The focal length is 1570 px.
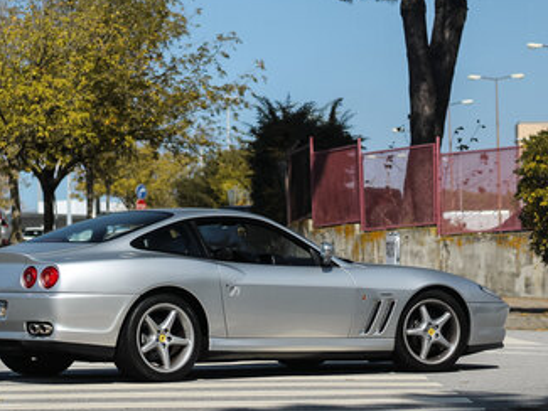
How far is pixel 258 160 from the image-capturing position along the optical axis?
3955cm

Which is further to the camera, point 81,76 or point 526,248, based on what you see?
point 81,76

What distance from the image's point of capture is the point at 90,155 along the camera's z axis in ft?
142

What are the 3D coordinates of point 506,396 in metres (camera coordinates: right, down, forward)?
(1.65, 1.35, 11.14)

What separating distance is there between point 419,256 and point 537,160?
7018 mm

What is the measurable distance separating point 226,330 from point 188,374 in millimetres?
467

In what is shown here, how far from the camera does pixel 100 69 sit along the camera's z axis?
42839mm

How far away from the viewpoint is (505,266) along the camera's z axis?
28157mm

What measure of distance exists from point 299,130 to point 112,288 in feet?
87.2

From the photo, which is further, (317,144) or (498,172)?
(317,144)

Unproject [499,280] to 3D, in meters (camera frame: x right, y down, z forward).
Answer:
(4.05, 1.35, 28.21)

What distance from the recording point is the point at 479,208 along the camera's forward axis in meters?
28.5

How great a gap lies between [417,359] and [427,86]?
58.8 ft

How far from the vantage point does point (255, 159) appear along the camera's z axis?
3971 centimetres

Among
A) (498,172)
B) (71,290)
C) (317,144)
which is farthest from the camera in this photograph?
(317,144)

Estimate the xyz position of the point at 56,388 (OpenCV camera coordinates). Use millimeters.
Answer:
(-1646, 1384, 11954)

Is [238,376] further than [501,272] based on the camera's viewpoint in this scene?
No

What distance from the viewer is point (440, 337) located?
13341 mm

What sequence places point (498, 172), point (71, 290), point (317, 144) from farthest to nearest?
point (317, 144) → point (498, 172) → point (71, 290)

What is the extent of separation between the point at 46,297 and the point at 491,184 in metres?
17.2

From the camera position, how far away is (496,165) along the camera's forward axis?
1085 inches

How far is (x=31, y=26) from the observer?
4426cm

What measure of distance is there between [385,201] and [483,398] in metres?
18.7
